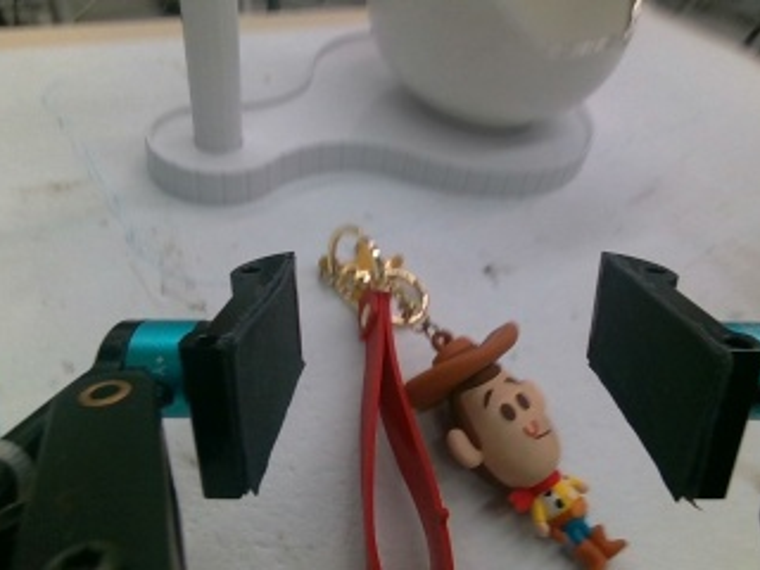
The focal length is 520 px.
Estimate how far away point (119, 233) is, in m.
0.195
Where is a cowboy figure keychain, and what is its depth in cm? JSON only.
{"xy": [499, 435], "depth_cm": 14.2}
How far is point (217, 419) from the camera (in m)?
0.074
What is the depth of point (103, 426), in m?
0.061
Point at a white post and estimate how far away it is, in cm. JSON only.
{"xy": [210, 29], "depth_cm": 18.9}
